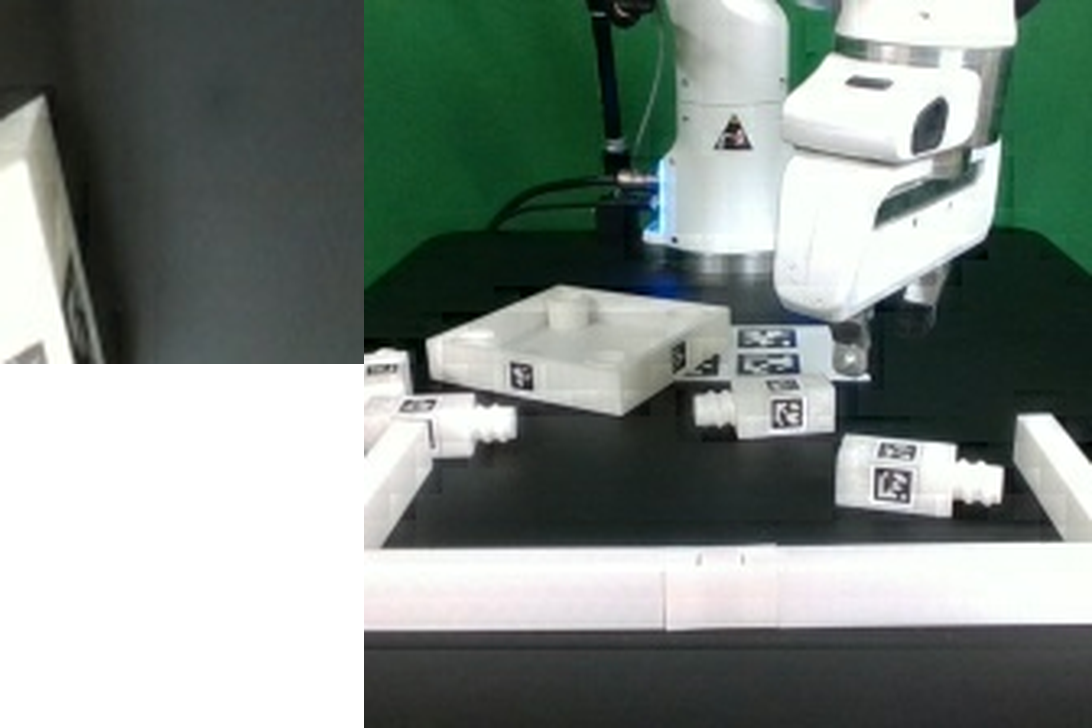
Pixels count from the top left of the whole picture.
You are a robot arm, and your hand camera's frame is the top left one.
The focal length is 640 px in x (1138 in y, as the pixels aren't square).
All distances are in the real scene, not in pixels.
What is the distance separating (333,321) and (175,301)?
0.04m

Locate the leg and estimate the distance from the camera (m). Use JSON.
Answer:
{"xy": [2, 333], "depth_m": 0.123}

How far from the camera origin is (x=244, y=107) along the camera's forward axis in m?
0.15

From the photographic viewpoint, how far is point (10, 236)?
0.12 meters

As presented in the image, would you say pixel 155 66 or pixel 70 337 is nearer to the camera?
pixel 70 337

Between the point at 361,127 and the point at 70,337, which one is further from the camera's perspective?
the point at 361,127

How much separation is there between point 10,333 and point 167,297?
0.150 feet

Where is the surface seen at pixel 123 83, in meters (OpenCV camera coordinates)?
(-0.014, -0.013, 0.148)

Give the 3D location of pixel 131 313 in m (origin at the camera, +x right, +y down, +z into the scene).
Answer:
(-0.012, 0.018, 0.158)

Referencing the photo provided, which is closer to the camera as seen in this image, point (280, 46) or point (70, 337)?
point (70, 337)

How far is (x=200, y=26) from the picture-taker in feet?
0.48

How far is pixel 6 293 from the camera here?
0.12m

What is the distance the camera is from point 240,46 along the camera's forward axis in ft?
0.49

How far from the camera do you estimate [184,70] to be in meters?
0.15

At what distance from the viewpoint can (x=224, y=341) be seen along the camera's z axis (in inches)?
6.36

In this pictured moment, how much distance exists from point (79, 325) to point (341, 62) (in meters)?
0.07

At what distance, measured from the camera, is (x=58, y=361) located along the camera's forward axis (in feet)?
0.41
